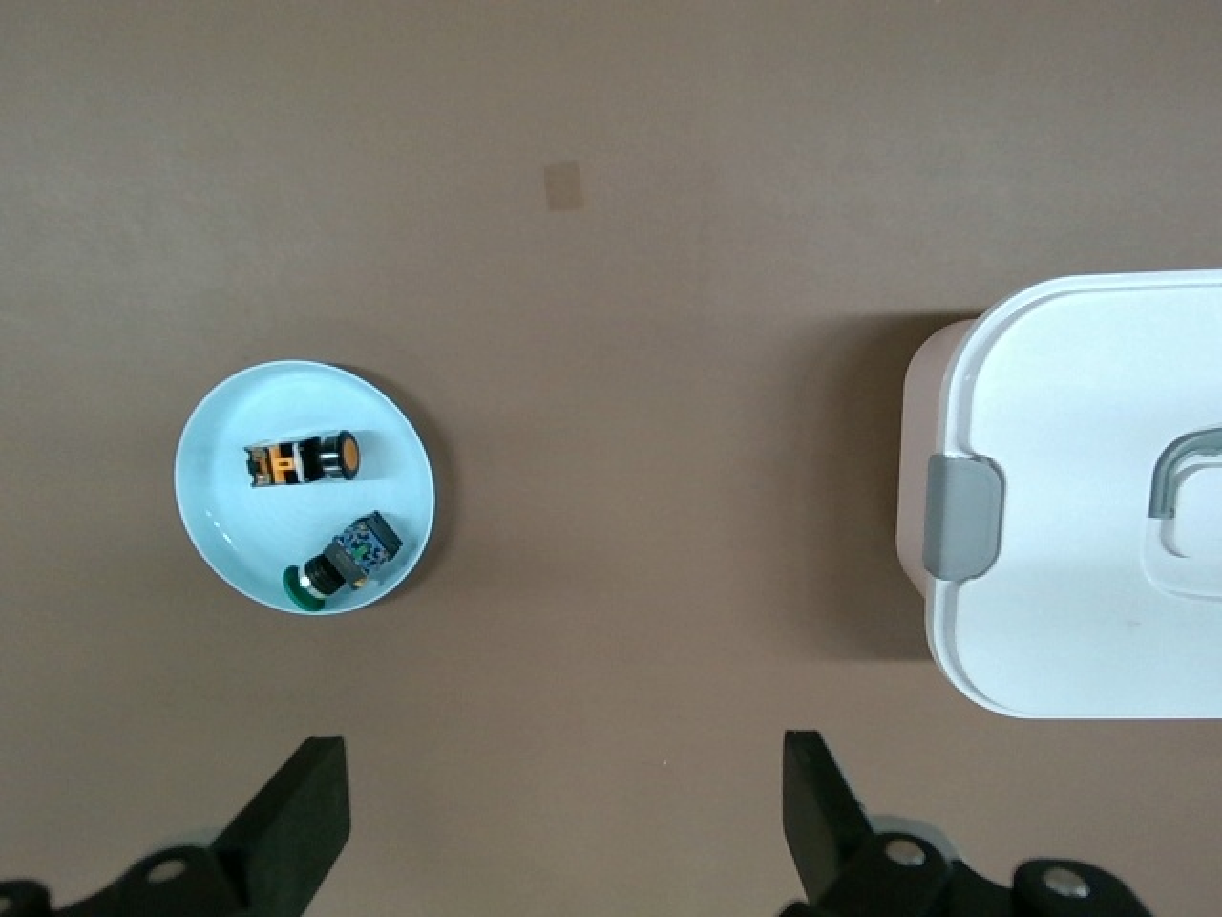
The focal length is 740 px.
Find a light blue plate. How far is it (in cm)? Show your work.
Position in the image: (249, 530)
Opposite edges: (176, 488), (434, 488)
Size in the image = 434 − 176 = 258 px
True size ≈ 18.5 cm
Depth = focal length × true size ÷ size in the image = 740 × 18.5 ÷ 258 = 53.1 cm
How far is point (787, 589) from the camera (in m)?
0.55
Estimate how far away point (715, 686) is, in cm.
56.6
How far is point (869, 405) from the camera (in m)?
0.52
